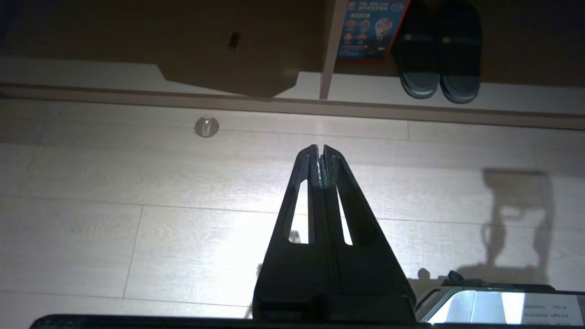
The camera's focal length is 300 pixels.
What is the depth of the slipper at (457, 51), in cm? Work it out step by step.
Real size ≈ 10.2 cm
Endpoints: (438, 53), (481, 49)
Size in the image = √((481 - 438)² + (53 - 49)²) = 43 px
Distance = focal length × real size / size in the image = 300 × 10.2 / 43 = 71.2 cm
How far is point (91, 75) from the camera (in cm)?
69.5
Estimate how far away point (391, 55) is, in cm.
70.5
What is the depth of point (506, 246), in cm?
65.7
